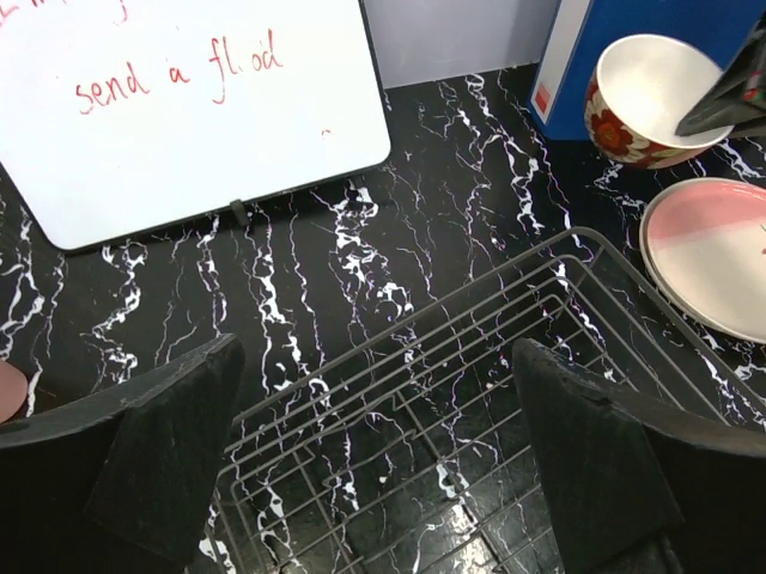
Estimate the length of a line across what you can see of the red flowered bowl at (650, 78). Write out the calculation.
Physical size ≈ 10.1 cm
Opposite edges: (586, 113), (708, 90)
Size in pixels = √((708 − 586)² + (113 − 90)²) = 124 px
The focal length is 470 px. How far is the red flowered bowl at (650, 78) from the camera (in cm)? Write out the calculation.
Depth = focal length × physical size / size in pixels = 470 × 10.1 / 124 = 38.3 cm
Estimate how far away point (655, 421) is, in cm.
7.3
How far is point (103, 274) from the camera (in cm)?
52.9
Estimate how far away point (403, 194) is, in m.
0.573
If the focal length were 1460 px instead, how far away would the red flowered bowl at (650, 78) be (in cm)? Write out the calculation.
Depth = focal length × physical size / size in pixels = 1460 × 10.1 / 124 = 118.9 cm
